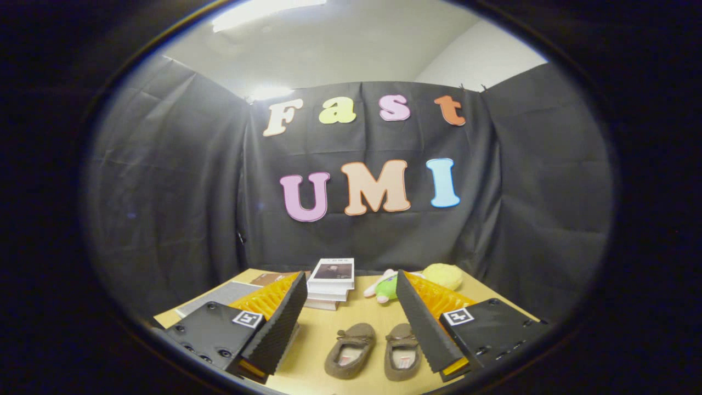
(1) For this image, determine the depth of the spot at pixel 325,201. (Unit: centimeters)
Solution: 101.6 centimeters
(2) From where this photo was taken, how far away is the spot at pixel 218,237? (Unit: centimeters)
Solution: 80.4 centimeters
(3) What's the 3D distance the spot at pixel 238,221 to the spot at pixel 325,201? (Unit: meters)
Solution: 0.611 meters
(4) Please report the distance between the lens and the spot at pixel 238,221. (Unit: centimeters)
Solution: 99.4 centimeters
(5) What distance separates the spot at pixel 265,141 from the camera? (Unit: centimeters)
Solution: 106.5 centimeters
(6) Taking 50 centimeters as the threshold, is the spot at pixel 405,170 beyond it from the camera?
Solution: Yes
